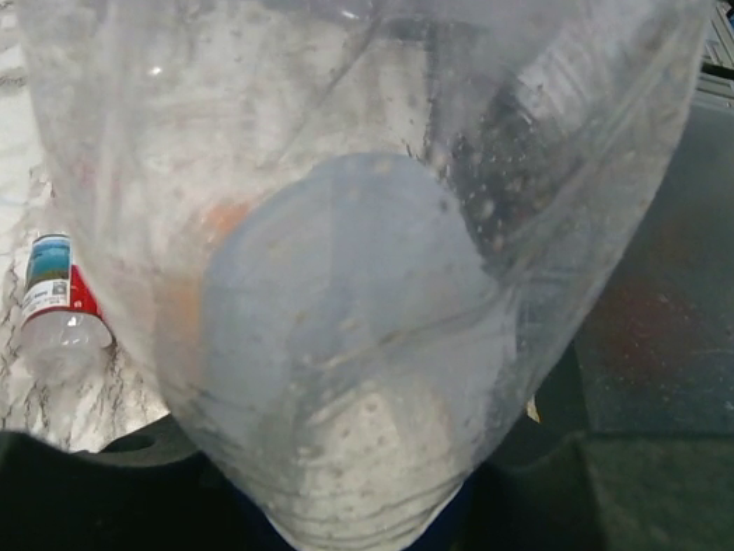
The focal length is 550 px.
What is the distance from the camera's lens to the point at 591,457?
0.113 ft

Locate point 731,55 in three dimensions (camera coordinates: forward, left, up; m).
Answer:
(0.908, -0.626, 0.377)

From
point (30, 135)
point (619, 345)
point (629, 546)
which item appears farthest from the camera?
point (619, 345)

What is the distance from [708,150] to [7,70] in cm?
86.1

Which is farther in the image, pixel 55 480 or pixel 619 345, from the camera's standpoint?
pixel 619 345

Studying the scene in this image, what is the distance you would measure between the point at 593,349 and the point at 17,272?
517mm

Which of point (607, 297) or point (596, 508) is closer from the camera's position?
point (596, 508)

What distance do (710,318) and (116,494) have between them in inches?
27.31

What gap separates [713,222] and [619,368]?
29.3 cm

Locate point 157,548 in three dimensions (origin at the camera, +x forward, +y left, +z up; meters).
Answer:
(0.031, 0.012, -0.015)

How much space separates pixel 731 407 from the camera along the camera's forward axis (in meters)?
0.545

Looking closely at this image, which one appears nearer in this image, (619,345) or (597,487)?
(597,487)

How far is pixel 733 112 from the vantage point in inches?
32.51

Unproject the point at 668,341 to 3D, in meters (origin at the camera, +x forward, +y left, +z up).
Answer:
(0.568, -0.320, -0.070)

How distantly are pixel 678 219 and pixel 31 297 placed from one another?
688mm

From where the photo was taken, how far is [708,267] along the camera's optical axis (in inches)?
25.17

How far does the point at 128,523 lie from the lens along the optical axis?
0.109ft

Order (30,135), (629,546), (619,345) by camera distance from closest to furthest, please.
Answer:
(629,546), (30,135), (619,345)

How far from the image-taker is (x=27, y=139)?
50.1 cm

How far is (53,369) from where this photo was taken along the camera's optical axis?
406mm

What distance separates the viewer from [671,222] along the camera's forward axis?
0.663 metres

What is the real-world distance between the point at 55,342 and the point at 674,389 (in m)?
0.549

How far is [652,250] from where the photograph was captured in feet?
2.066
